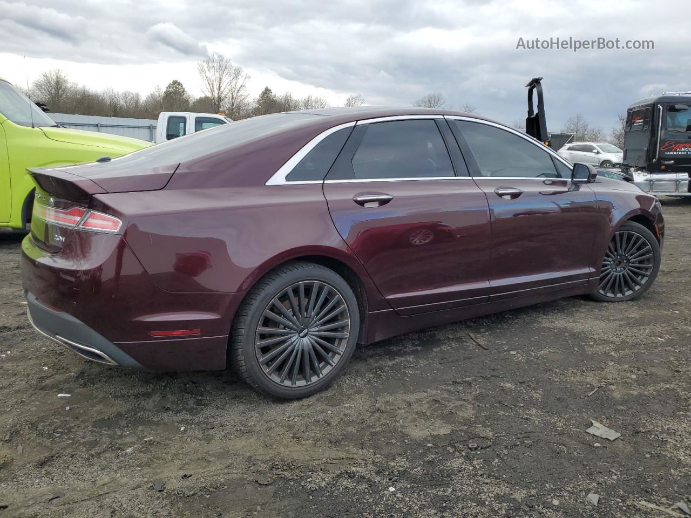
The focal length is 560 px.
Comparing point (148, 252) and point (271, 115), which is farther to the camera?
point (271, 115)

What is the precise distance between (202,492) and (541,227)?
287 cm

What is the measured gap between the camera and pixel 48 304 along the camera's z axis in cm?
271

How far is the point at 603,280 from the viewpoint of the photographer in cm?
471

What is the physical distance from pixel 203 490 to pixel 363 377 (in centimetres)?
130

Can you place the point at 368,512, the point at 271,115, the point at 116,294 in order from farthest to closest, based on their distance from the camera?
the point at 271,115, the point at 116,294, the point at 368,512

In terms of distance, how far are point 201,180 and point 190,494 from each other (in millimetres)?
1428

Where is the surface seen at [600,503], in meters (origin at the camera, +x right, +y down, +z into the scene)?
(0.99, 0.95, 2.16)

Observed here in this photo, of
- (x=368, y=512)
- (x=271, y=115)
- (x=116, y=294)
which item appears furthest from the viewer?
(x=271, y=115)

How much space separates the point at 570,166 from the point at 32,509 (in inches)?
161

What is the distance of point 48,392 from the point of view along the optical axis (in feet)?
9.88

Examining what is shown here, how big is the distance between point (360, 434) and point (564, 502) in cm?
93

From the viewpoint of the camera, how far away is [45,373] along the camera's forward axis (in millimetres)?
3236

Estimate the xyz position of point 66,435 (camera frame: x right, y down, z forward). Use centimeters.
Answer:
(-130, 82, 260)

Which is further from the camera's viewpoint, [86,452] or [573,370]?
[573,370]

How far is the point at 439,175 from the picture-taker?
3.57 m

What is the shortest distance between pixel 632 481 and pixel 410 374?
1342 millimetres

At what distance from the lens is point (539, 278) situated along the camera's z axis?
404 cm

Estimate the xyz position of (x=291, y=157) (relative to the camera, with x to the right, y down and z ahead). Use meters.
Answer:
(-0.29, -0.55, 3.00)

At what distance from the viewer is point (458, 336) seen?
401 cm

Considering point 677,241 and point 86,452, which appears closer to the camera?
point 86,452

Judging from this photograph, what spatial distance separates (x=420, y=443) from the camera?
258 centimetres

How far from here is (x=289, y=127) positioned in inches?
124
